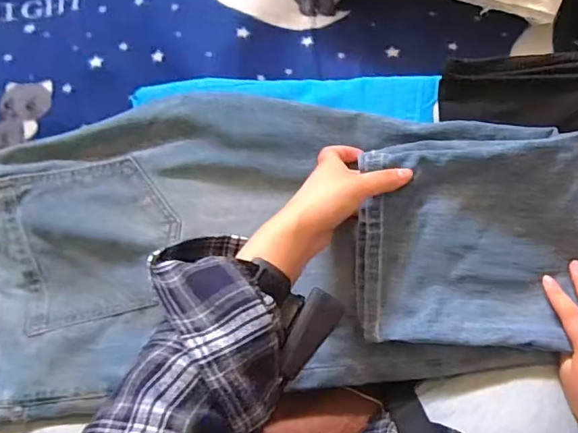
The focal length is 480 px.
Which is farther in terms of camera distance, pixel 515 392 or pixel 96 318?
pixel 96 318

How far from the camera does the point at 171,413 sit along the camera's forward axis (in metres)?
0.269

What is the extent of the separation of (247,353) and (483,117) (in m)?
0.324

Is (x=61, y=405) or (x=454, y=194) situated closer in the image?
(x=454, y=194)

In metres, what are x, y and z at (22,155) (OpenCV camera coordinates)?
(-0.258, -0.057, 0.537)

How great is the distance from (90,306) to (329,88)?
328mm

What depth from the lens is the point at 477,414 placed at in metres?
0.406

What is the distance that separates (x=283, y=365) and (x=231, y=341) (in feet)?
0.197

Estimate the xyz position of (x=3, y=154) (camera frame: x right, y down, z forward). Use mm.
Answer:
(-274, -57, 537)

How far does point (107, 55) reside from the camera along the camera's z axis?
22.53 inches

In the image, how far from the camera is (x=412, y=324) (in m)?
0.425

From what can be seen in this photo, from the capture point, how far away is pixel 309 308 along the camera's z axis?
1.185ft

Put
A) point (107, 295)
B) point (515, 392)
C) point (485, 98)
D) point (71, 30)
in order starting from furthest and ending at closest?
point (71, 30)
point (107, 295)
point (485, 98)
point (515, 392)

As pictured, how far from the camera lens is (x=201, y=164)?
0.493m

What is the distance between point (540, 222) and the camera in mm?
406

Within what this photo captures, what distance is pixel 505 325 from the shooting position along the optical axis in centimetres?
40.8

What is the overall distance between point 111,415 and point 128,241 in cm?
24.0

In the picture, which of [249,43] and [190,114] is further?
[249,43]

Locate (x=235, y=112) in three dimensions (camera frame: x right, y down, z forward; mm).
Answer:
(-47, -97, 486)

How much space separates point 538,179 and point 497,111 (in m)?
0.093

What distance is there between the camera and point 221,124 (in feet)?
1.589

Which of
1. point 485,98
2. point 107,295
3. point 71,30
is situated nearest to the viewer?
point 485,98

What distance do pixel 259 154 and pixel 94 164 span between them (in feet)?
0.536
